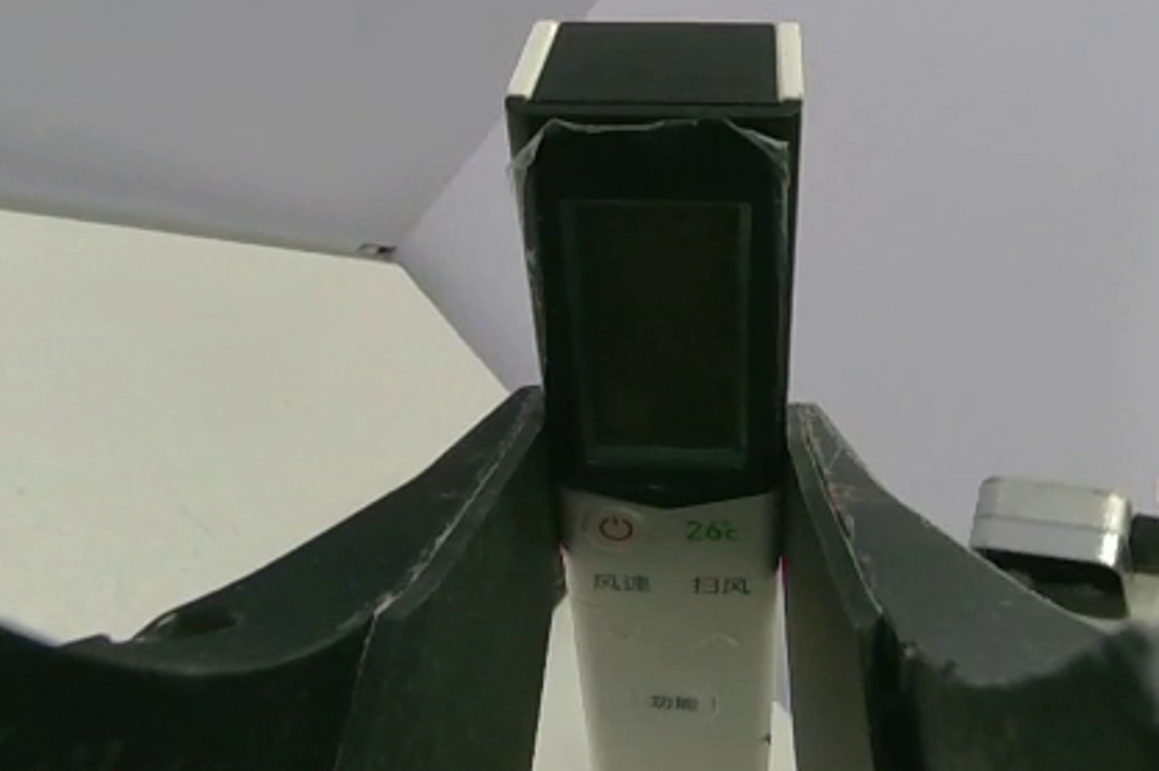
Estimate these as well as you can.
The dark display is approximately 19 mm in width.
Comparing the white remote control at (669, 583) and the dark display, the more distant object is the white remote control.
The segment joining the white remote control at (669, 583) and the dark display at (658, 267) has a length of 50 mm.
